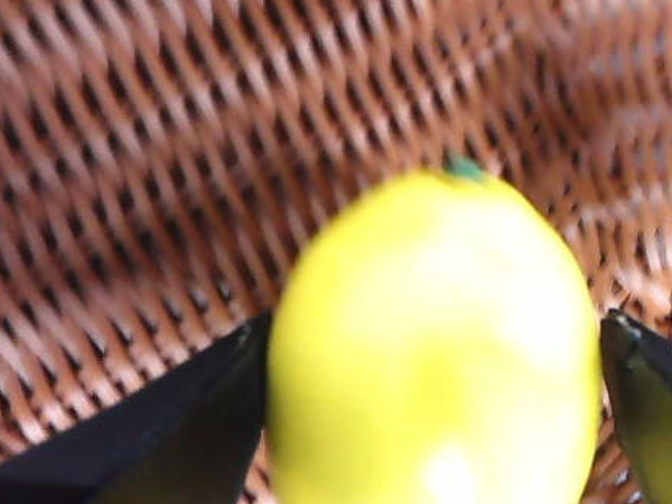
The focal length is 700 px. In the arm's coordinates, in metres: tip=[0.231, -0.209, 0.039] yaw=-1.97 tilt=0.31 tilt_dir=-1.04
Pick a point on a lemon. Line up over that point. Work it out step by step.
Lemon: pixel (436, 369)
Going straight down, the gripper lands at: (439, 335)
Offset right in the image ~ -0.006 m
Offset up in the image ~ 0.003 m
Image right, in the arm's axes = (cos(yaw), sin(yaw)) = (cos(-1.97), sin(-1.97)) = (-0.389, -0.921)
Image up, in the arm's axes = (-sin(yaw), cos(yaw)) = (0.921, -0.389)
Move = offset right * image right + offset up * image up = -0.006 * (-0.389, -0.921) + 0.003 * (0.921, -0.389) = (0.005, 0.004) m
Target = tip + move = (0.231, -0.209) + (0.005, 0.004) = (0.236, -0.205) m
Length of the move = sqrt(0.005**2 + 0.004**2) = 0.006 m
Lined up to begin with (within 0.02 m)? 0.006 < 0.02, so yes
